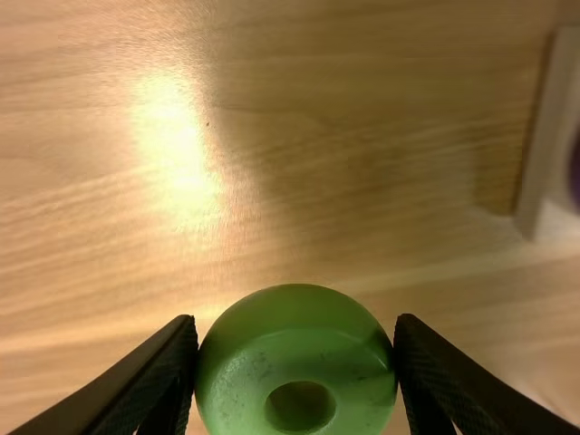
### The point at (184,264) and the point at (471,23): which of them is farther from the lens?
the point at (184,264)

### Next, the distance between the point at (471,23) and the point at (59,218).
17.7cm

### Need the farther of the point at (361,29) and the point at (516,250) from the camera.
the point at (516,250)

### Give me the depth of the point at (388,123).
14.0cm

### Camera-to-point at (59,218) range?
14.7cm

### The point at (385,272) — depth?
17.8cm

### What is the Euclidean distance between the point at (184,264) and the point at (516,250)?
16.5cm

